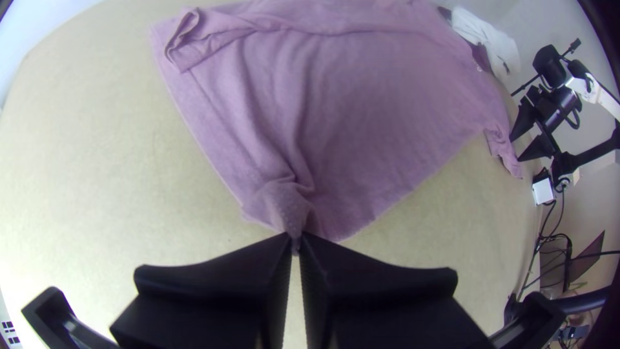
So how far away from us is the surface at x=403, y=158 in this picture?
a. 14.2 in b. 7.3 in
b
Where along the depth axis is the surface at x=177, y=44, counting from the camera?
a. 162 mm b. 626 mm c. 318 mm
a
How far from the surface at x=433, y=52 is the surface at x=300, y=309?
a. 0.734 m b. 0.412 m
b
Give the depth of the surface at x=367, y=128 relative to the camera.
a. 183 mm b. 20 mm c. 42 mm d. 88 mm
a
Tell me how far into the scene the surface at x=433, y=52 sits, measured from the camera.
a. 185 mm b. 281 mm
b
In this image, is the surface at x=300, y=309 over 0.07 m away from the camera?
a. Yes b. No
a
